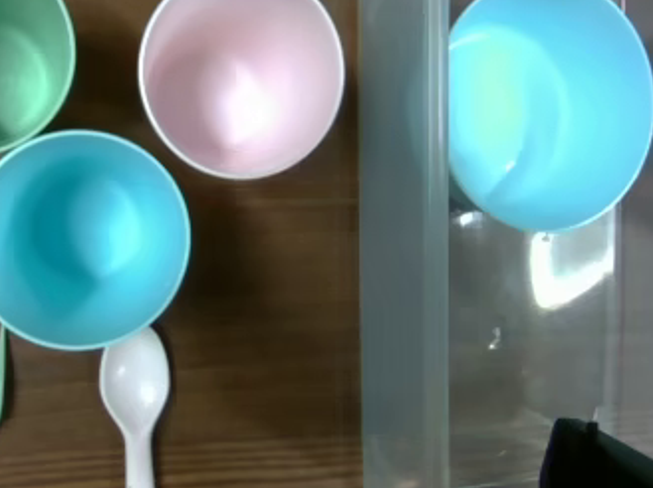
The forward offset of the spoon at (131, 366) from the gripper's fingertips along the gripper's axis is 17.4 cm.
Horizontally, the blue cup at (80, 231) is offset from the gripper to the left.
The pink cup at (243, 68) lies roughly 24.1 cm from the fingertips.
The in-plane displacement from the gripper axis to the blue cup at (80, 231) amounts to 7.3 cm left and 6.4 cm down.
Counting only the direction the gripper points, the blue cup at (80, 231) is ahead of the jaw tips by 19.7 cm.
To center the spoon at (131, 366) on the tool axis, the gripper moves 5.0 cm left and 12.4 cm down.
